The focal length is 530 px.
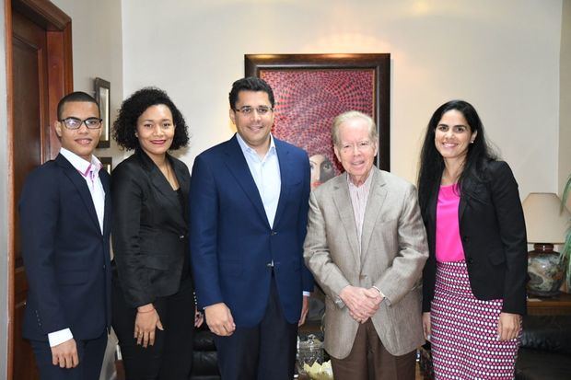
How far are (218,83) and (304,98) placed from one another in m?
0.65

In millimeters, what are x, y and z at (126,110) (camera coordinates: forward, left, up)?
(2330, 694, 346)

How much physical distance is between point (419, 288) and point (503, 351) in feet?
1.28

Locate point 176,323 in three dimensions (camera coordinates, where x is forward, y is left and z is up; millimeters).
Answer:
(2309, 472, -578)

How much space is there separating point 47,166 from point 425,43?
117 inches

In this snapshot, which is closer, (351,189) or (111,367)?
(351,189)

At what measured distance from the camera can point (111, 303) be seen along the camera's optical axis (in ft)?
7.11

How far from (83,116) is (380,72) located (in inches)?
98.1

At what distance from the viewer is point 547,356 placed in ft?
9.30

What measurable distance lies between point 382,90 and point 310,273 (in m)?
2.05

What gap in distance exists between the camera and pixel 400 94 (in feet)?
13.1

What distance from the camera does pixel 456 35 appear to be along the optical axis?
3.96 metres

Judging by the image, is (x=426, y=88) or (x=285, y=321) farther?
(x=426, y=88)

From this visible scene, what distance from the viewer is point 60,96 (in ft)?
9.21

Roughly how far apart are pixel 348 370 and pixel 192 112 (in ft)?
8.17

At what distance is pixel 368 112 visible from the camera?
3.98 meters

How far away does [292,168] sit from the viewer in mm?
2258

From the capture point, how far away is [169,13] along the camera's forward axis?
3943 mm

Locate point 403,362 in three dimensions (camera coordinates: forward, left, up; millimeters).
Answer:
(2059, -457, -665)

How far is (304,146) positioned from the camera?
3.99 meters

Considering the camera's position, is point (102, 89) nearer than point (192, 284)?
No
